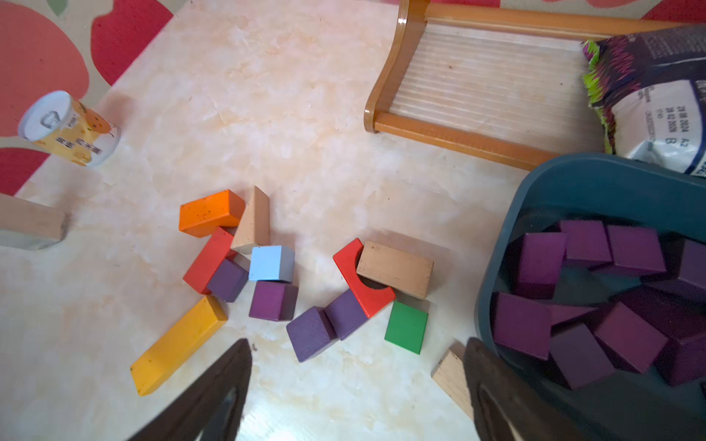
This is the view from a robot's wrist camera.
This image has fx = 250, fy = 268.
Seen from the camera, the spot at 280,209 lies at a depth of 0.281 m.
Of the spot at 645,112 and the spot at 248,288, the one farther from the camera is the spot at 248,288.
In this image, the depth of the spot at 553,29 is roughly 0.279 m.
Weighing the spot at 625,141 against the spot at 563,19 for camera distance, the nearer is the spot at 625,141.
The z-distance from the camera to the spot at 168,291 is 0.270 m.
